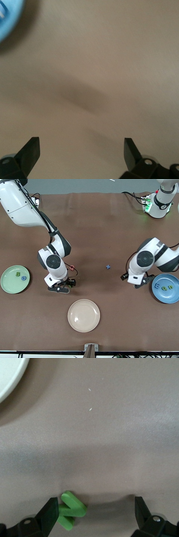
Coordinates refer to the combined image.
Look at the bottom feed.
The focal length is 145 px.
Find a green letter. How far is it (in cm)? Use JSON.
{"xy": [70, 510], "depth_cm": 15.2}
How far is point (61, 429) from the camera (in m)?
0.155
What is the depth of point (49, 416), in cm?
15.4
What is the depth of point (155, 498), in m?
0.156
